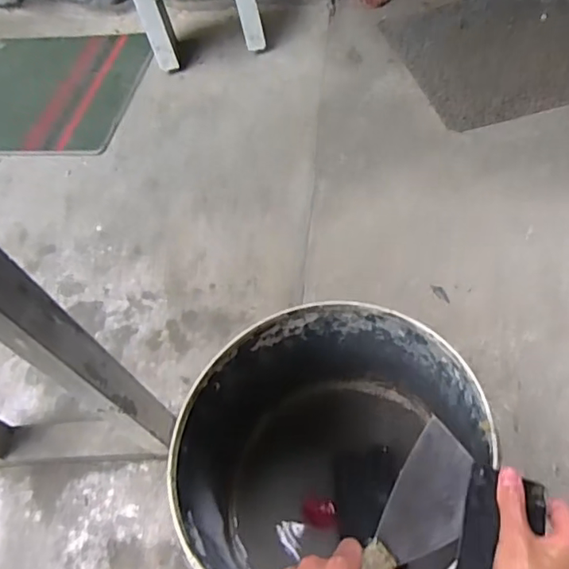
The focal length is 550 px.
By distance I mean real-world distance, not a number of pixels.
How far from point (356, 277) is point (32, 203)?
0.749 meters

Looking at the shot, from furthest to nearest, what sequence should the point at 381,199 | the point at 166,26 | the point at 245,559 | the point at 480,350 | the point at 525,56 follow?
the point at 166,26 > the point at 525,56 > the point at 381,199 > the point at 480,350 > the point at 245,559

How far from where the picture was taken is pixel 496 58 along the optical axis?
128.9 centimetres

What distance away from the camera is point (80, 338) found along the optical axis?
0.661m

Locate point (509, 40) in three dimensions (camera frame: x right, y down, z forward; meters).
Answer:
(0.565, -0.614, 1.320)

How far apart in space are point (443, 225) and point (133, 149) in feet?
2.413

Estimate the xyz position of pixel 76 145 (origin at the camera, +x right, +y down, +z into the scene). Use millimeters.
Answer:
(-489, -332, 1335)

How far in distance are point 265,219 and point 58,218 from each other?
0.462 metres

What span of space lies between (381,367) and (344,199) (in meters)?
0.520

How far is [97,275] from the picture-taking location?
113.0 cm

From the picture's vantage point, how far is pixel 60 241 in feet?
3.918

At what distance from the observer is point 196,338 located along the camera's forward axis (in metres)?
1.018

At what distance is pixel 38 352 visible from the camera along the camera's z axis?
60.7 centimetres

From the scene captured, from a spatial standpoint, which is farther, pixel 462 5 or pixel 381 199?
pixel 462 5

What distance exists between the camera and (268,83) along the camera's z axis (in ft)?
4.514

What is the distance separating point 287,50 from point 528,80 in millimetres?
614

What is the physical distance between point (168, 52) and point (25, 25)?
59.6 centimetres

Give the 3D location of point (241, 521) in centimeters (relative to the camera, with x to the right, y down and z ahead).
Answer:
(-4.9, 28.4, 68.4)

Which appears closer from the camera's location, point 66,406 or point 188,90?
point 66,406

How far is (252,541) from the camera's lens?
67.1 cm

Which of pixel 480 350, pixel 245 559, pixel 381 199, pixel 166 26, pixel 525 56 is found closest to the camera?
pixel 245 559

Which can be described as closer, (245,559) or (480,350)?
(245,559)

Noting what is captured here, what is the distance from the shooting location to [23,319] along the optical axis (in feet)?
1.873
